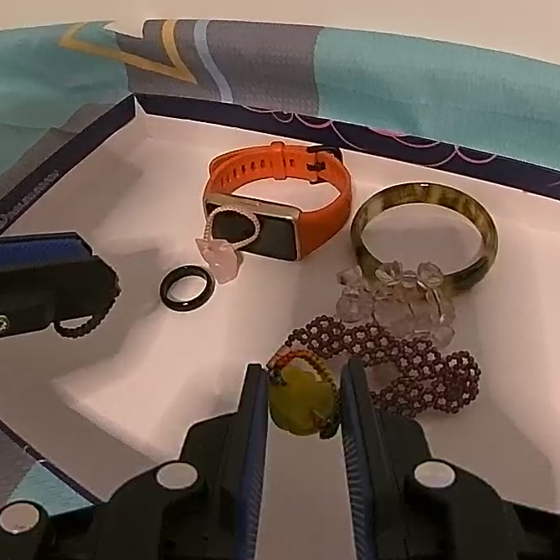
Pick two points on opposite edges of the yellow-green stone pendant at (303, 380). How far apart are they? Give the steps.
True size: about 2.2 cm
Opposite edges: (303, 350), (303, 436)
Size in the image = 436 - 350 = 86 px
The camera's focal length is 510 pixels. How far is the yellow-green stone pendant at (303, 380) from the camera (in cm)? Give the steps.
Depth = focal length * true size / size in the image = 510 * 2.2 / 86 = 13.0 cm
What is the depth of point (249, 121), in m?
0.258
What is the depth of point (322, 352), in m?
0.175
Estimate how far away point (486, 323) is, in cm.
18.3
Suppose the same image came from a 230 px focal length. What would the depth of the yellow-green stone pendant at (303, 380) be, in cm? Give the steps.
Depth = focal length * true size / size in the image = 230 * 2.2 / 86 = 5.9 cm
